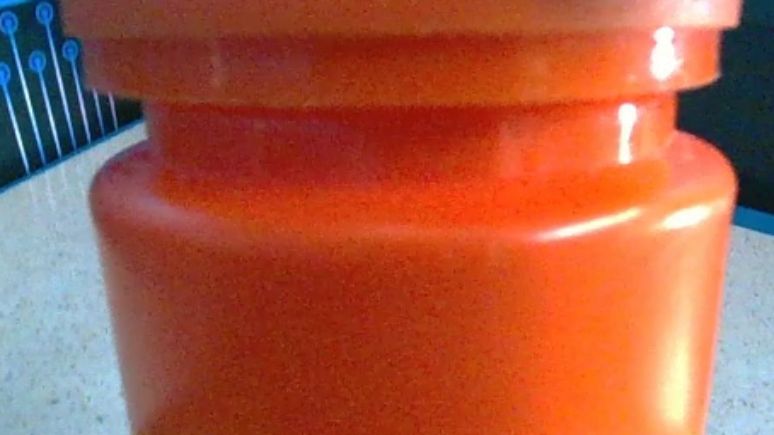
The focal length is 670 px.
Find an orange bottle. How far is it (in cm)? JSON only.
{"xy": [411, 371], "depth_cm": 4.4}
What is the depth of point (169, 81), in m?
0.046
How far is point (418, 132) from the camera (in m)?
0.044
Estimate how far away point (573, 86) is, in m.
0.043
